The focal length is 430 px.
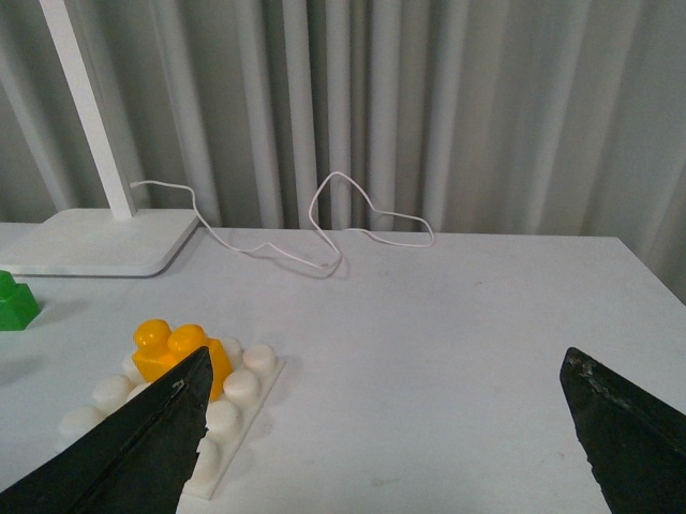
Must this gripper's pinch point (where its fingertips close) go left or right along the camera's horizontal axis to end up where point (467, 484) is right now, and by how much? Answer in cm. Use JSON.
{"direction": "right", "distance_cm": 7.3}

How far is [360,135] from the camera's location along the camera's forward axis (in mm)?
560

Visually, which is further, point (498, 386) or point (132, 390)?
point (498, 386)

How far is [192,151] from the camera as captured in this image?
0.58 meters

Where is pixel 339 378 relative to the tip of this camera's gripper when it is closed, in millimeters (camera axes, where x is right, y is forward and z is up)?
(-11, 257, -75)

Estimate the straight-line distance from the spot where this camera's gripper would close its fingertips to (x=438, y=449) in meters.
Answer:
0.23

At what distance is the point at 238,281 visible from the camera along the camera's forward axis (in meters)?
0.48

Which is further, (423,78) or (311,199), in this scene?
(311,199)

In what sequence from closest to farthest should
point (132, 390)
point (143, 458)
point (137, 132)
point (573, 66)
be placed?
1. point (143, 458)
2. point (132, 390)
3. point (573, 66)
4. point (137, 132)

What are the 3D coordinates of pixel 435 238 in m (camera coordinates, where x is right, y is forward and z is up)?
(0.123, 0.569, 0.032)

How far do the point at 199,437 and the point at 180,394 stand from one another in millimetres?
17

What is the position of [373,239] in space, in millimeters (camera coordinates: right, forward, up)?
(40, 567, 30)

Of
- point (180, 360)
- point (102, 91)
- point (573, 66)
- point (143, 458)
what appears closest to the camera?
point (143, 458)

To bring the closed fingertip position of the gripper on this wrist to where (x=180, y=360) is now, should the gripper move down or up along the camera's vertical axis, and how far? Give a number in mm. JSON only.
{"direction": "down", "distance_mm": 46}

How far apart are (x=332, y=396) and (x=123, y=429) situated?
0.28 meters

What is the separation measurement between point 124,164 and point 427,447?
1.722 feet

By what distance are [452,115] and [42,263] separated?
0.52 metres

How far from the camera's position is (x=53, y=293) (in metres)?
0.47

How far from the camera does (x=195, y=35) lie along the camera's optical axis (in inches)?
20.65

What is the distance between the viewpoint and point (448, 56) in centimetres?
49.2

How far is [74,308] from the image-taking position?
1.454 feet

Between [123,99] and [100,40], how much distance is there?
2.81 inches

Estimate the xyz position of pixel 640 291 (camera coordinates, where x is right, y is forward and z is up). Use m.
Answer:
(0.321, 0.457, -0.032)

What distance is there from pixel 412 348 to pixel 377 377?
1.91 inches

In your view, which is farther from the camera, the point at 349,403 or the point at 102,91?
the point at 102,91

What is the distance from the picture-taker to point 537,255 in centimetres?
52.8

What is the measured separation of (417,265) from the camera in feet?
1.67
